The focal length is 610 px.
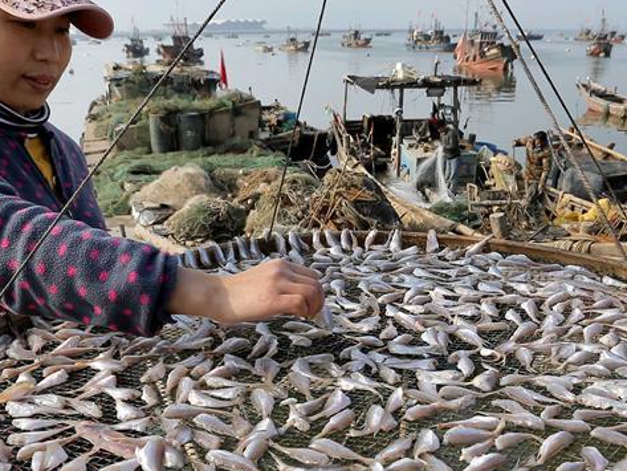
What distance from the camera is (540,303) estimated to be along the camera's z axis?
282 centimetres

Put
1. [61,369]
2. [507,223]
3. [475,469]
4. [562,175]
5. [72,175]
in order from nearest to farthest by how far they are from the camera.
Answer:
[475,469]
[61,369]
[72,175]
[507,223]
[562,175]

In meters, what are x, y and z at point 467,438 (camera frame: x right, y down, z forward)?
(0.50, 0.66, 1.92)

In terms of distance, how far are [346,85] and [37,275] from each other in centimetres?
1424

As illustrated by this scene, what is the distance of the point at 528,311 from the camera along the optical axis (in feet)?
8.93

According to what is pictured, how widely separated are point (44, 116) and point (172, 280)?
1.02 metres

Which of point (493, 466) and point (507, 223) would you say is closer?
point (493, 466)

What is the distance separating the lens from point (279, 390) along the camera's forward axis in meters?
2.13

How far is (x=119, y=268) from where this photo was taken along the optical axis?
5.99 ft

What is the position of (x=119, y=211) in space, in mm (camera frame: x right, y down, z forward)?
(-3933, -442, 13272)

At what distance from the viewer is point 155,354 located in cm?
237

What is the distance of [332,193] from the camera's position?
874cm

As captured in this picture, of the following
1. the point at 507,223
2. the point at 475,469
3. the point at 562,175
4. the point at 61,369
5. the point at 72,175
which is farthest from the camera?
the point at 562,175

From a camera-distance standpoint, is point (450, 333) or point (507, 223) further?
point (507, 223)

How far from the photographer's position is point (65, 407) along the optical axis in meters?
2.10

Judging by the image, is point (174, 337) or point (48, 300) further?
point (174, 337)

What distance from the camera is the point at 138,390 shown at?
2170 mm

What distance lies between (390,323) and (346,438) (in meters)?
0.82

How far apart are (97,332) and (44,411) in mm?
497

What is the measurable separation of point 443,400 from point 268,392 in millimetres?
627

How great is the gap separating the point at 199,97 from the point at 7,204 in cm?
2133

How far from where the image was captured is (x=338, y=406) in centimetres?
205

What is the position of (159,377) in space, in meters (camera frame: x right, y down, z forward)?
(-0.54, 0.51, 2.22)
